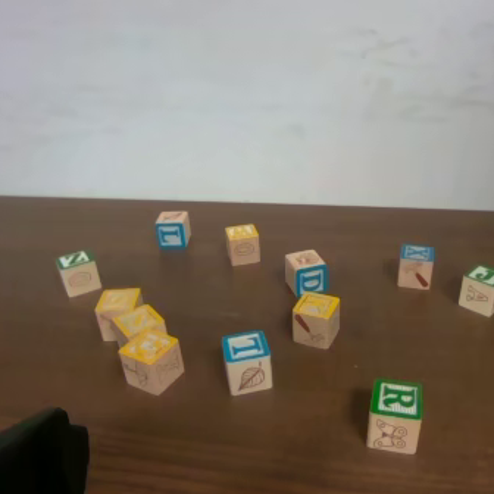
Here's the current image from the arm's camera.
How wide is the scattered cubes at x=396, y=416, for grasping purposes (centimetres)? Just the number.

3.0

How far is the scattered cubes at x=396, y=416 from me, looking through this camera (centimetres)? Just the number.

27.8

